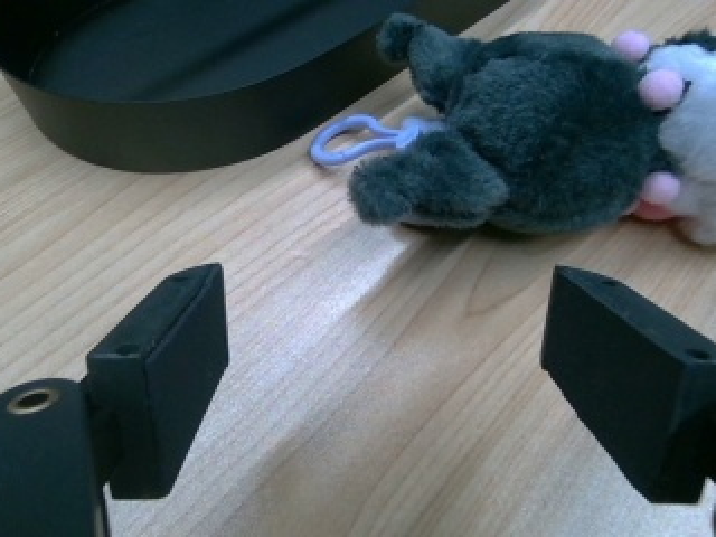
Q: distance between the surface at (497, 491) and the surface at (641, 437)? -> Somewhere around 0.053 m.
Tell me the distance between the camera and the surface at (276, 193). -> Approximately 0.172 m.
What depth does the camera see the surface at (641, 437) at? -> The depth is 0.072 m.
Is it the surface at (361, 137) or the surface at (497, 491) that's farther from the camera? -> The surface at (361, 137) is further away.
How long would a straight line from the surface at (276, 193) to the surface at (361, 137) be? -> It's about 0.042 m.
